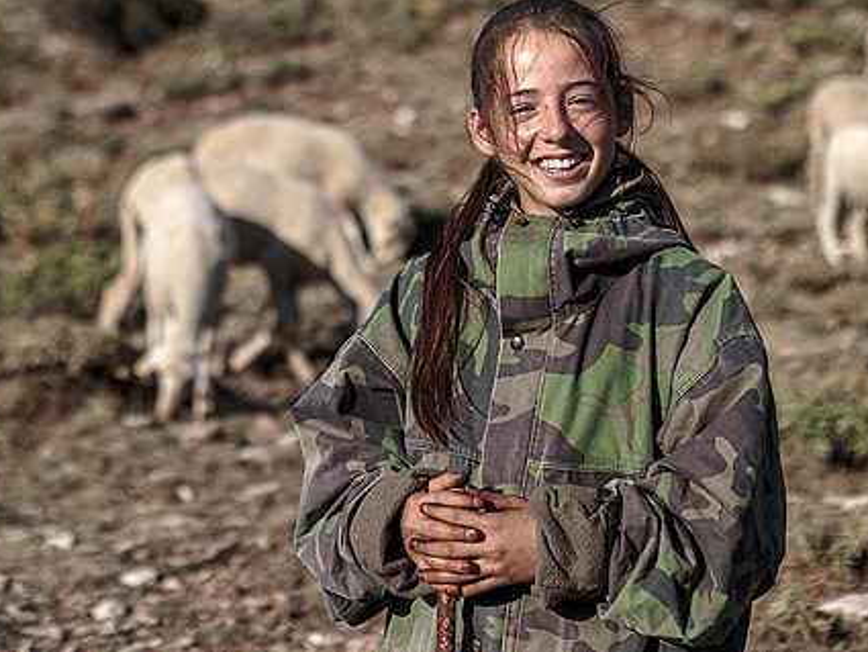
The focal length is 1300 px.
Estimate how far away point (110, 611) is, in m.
4.500
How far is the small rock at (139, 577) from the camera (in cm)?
479.7
